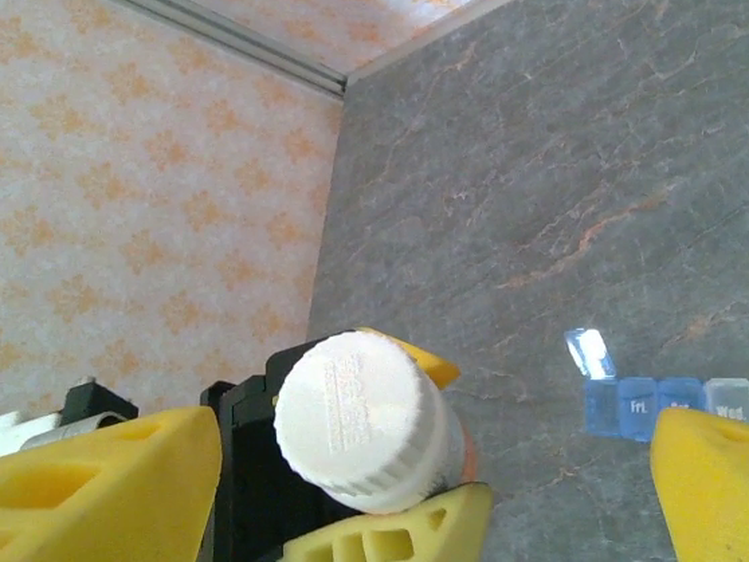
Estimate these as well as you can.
A gripper closing on the bottle located at [364, 421] needs an opening of about 0.04 metres.
The camera sees the bottle located at [364, 421] at a depth of 0.13 metres.
